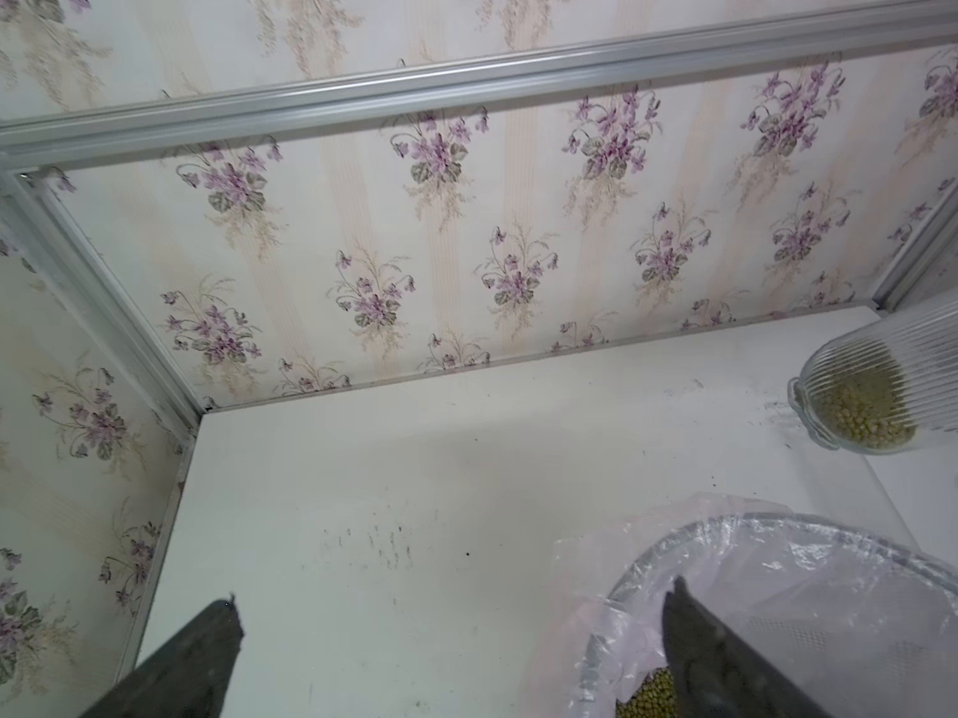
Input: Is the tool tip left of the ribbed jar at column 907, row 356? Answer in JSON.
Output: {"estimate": true}
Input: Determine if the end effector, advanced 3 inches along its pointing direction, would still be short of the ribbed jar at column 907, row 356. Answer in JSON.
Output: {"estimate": true}
